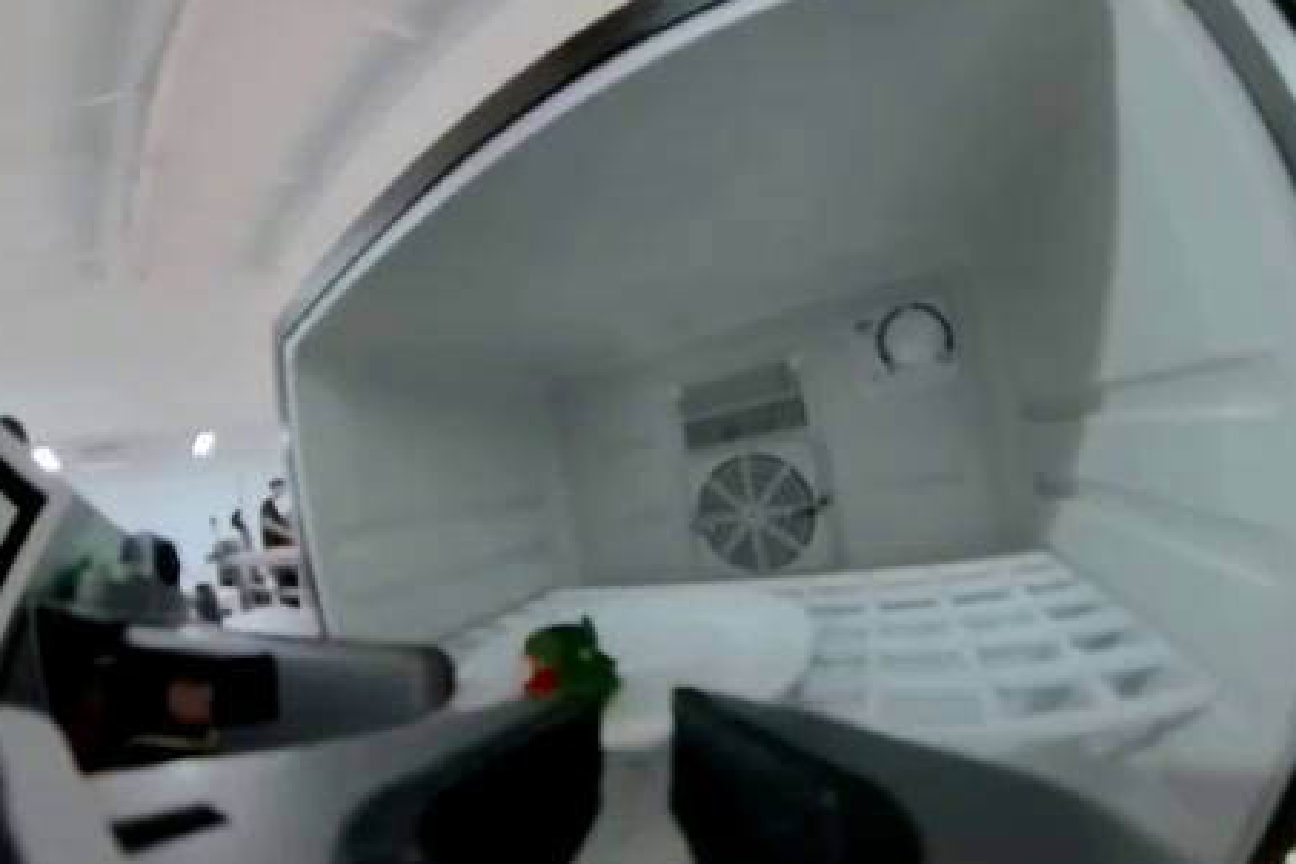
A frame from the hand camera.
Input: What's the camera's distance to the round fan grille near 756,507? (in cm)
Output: 28.1 cm
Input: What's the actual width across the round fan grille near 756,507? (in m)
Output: 0.081 m
